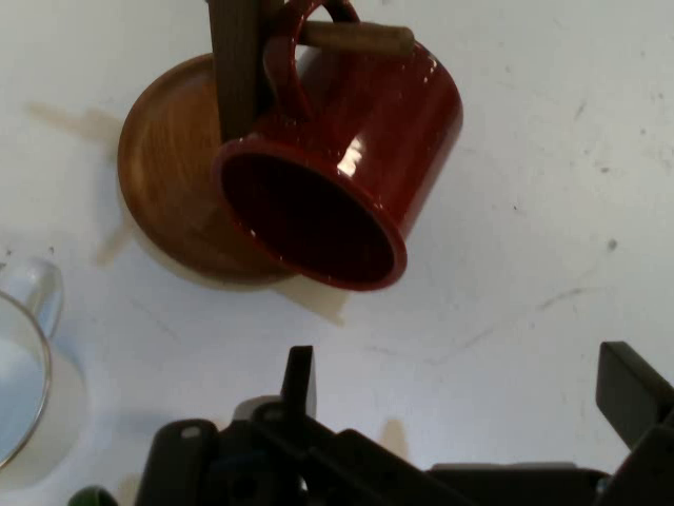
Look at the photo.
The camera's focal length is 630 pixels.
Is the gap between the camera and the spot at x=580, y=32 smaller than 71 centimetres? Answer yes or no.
Yes.
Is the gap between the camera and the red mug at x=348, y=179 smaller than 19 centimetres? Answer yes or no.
No.
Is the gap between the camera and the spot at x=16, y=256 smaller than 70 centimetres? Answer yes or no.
Yes.
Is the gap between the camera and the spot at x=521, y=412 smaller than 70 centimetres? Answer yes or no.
Yes.
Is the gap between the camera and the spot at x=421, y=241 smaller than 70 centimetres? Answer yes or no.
Yes.
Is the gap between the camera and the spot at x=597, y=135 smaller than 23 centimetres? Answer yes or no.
No.
